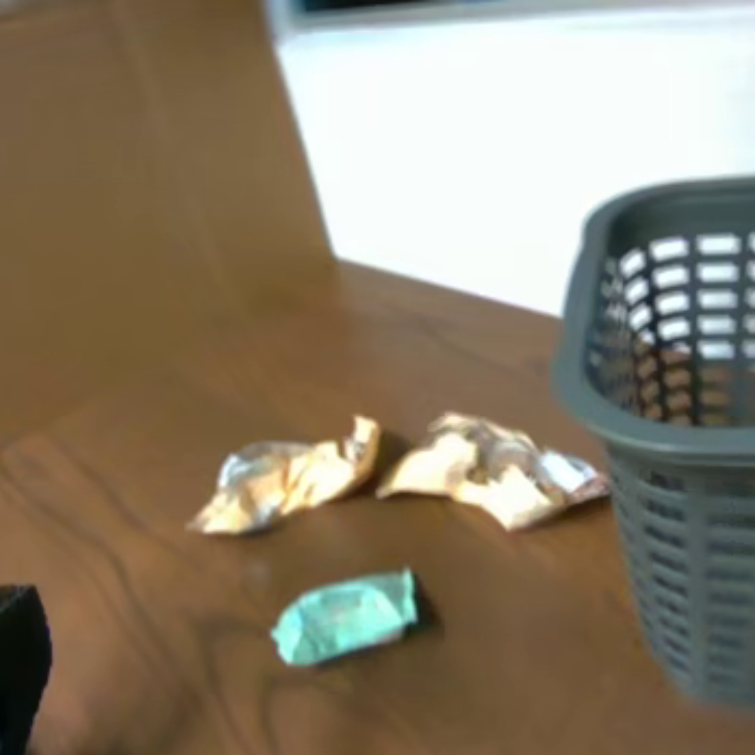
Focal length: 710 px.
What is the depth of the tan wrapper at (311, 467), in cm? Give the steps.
Actual size: about 17.3 cm
Edge pixels: (208, 502), (379, 445)
Size in the image = sqrt((379 - 208)^2 + (502 - 445)^2) = 180 px
Depth = focal length * actual size / size in the image = 710 * 17.3 / 180 = 68.2 cm
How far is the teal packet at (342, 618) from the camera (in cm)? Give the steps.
Actual size: about 11.4 cm
Edge pixels: (275, 638), (412, 598)
Size in the image = sqrt((412 - 275)^2 + (638 - 598)^2) = 143 px
Depth = focal length * actual size / size in the image = 710 * 11.4 / 143 = 56.6 cm
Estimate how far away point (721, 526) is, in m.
0.34
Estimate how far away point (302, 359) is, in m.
0.96
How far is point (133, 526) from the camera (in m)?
0.75
